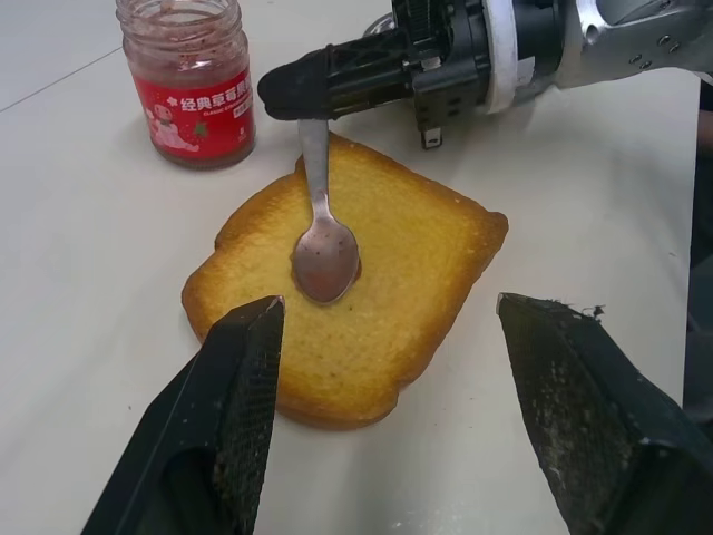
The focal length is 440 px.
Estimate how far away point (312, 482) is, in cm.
15.5
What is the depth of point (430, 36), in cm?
19.7
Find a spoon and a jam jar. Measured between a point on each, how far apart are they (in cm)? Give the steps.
Spoon: at (325, 259), depth ~ 18.2 cm
Jam jar: at (184, 45), depth ~ 18.6 cm
Difference across the image ~ 11.0 cm
Depth difference = 18.6 - 18.2 = 0.4 cm
Straight-line distance = sqrt(difference across the image**2 + depth difference**2) = sqrt(11.0**2 + 0.4**2) = 11.0 cm
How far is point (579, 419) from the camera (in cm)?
6.8
